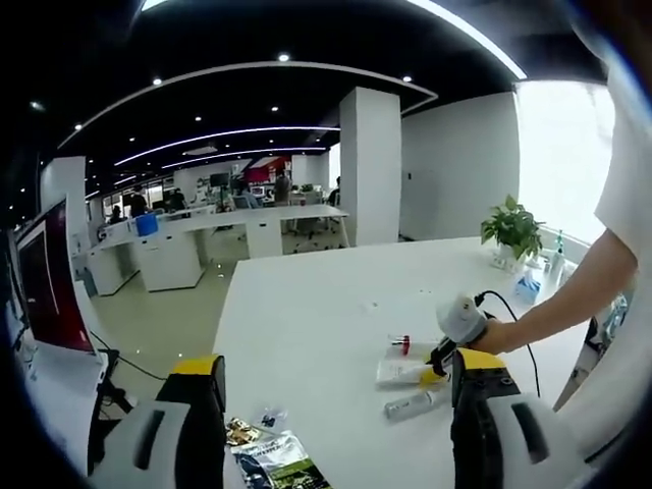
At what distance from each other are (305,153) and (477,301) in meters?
6.187

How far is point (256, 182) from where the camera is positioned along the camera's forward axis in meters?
4.403

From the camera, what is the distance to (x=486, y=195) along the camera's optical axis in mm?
2118

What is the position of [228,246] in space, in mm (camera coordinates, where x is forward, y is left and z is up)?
(3832, 2080, 236)

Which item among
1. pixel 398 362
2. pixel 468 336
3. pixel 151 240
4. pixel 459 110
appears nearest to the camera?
pixel 468 336

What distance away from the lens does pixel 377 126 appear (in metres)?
2.429

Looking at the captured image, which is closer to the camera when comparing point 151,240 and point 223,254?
point 151,240

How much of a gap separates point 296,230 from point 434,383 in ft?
11.002

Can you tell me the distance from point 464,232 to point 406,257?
81.79 inches

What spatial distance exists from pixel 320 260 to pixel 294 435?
830 millimetres

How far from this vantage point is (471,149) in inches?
84.96

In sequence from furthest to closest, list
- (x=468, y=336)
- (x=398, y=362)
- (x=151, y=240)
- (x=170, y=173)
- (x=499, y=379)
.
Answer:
(x=170, y=173) → (x=151, y=240) → (x=398, y=362) → (x=468, y=336) → (x=499, y=379)

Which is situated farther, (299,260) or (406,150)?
(406,150)

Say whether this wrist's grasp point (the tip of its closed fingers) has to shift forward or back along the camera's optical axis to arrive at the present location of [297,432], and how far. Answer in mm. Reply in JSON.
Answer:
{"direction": "forward", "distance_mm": 151}

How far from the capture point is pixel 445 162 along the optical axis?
2640mm

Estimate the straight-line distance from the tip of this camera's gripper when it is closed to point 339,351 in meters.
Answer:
0.392

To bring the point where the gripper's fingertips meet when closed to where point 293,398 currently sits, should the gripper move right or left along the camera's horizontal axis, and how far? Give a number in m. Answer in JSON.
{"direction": "left", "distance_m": 0.078}

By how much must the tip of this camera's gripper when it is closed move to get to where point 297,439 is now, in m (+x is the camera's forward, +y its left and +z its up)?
(0.137, 0.060, -0.253)

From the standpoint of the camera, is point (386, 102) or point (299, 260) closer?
point (299, 260)

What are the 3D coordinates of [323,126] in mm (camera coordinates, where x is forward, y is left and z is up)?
(4328, 281, 3044)

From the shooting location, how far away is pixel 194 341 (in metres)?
1.389

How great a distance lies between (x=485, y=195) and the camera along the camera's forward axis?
6.998 feet

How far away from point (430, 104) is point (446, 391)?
12.201 feet

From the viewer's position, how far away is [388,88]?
239.5 cm

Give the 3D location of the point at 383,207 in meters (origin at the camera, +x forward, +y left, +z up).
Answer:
(2.876, -0.664, 0.703)

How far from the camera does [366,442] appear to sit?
25.5 centimetres

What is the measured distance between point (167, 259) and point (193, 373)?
272.0 cm
